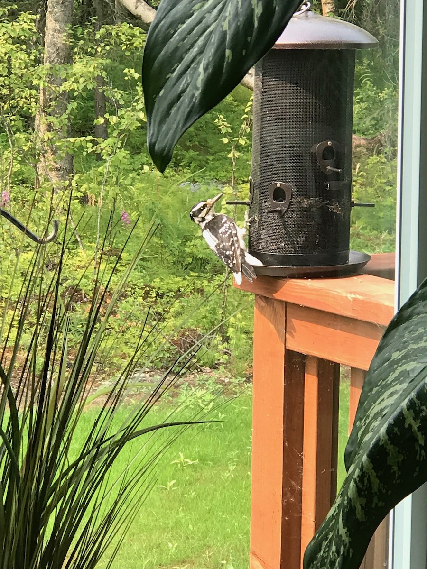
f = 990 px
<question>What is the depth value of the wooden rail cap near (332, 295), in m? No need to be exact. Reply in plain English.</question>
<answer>The wooden rail cap near (332, 295) is at a depth of 1.8 metres.</answer>
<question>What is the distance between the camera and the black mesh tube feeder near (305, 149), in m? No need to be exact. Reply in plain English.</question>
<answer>From the lens, the black mesh tube feeder near (305, 149) is about 1.8 metres away.</answer>
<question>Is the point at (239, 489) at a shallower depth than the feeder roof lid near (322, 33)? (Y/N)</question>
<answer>N</answer>
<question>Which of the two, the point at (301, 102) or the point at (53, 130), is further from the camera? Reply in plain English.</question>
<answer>Ranking the point at (301, 102) and the point at (53, 130) by depth, the farther comes out as the point at (53, 130).</answer>
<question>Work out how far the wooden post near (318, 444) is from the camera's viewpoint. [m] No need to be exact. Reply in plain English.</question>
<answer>The camera depth at the wooden post near (318, 444) is 2.0 metres.</answer>
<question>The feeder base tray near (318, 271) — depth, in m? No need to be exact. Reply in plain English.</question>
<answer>Seen from the camera, the feeder base tray near (318, 271) lies at a depth of 1.8 metres.</answer>
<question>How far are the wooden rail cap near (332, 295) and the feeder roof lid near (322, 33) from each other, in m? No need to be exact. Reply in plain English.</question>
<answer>The estimated distance from the feeder roof lid near (322, 33) to the wooden rail cap near (332, 295) is 0.5 metres.</answer>
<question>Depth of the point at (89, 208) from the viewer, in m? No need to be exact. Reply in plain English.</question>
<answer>The camera sees the point at (89, 208) at a depth of 2.1 metres.</answer>
